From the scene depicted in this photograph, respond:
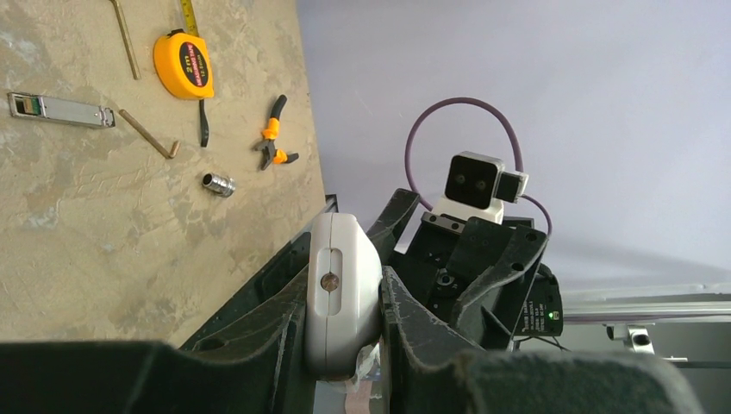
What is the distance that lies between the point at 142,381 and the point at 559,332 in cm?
35.3

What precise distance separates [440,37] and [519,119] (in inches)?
8.73

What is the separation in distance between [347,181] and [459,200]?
1.704 feet

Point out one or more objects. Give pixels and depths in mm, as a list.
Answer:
- silver socket [218, 184]: 376 mm
- silver module [60, 109]: 226 mm

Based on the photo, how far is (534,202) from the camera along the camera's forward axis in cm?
76.4

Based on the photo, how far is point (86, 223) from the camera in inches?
9.69

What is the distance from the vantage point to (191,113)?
365 millimetres

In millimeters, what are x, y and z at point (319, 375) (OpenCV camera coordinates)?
(-13, 43, 96)

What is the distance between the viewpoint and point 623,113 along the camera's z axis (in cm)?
70.5

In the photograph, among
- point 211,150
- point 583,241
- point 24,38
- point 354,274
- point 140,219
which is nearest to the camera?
point 354,274

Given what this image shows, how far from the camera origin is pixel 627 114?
0.70 meters

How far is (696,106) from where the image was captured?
2.245ft

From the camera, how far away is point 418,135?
2.531 feet

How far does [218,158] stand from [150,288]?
16.2 centimetres

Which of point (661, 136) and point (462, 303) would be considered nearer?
point (462, 303)

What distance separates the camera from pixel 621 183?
74.9 centimetres

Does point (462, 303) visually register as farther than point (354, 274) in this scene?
Yes

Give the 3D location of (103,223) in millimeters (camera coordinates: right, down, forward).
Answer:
(-189, 10, 260)
